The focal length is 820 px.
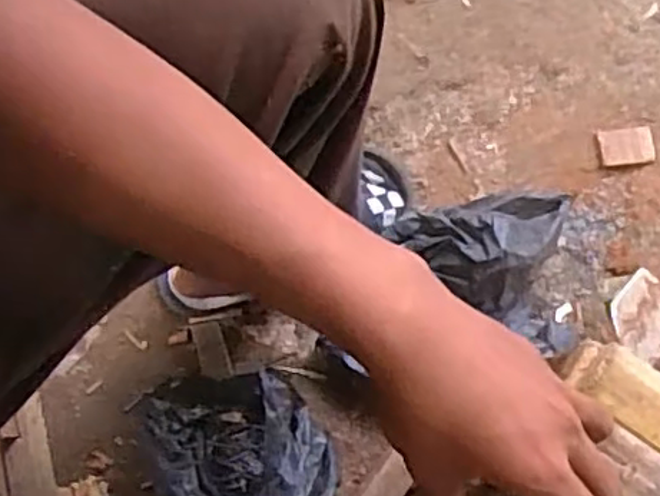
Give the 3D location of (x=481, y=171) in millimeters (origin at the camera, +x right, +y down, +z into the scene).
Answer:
(172, -86, 943)

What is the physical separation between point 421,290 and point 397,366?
0.117 ft

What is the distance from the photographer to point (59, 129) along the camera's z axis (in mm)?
321

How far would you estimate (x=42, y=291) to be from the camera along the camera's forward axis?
432 mm

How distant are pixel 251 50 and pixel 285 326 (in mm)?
515

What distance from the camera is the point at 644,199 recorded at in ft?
3.081

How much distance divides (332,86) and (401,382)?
0.526 ft

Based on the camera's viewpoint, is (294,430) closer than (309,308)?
No

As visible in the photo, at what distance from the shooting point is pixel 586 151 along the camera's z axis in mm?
942

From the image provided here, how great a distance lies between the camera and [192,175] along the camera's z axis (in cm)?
33.4

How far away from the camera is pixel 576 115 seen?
37.59 inches

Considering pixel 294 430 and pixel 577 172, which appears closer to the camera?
pixel 294 430

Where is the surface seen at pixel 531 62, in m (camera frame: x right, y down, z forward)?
(0.233, -0.213, 0.973)

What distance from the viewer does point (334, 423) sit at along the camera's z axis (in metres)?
0.861

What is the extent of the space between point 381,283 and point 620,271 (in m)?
0.643

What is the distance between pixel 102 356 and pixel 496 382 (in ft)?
1.961

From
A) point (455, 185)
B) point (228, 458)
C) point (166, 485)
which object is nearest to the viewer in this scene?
point (166, 485)

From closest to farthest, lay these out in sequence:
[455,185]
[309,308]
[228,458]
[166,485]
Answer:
[309,308]
[166,485]
[228,458]
[455,185]

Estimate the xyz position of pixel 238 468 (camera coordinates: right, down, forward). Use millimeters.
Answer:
(-94, 226, 828)

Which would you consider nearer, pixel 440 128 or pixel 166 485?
pixel 166 485

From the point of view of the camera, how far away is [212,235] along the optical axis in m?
0.341

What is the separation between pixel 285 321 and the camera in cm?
87.6

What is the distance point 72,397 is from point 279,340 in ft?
0.747
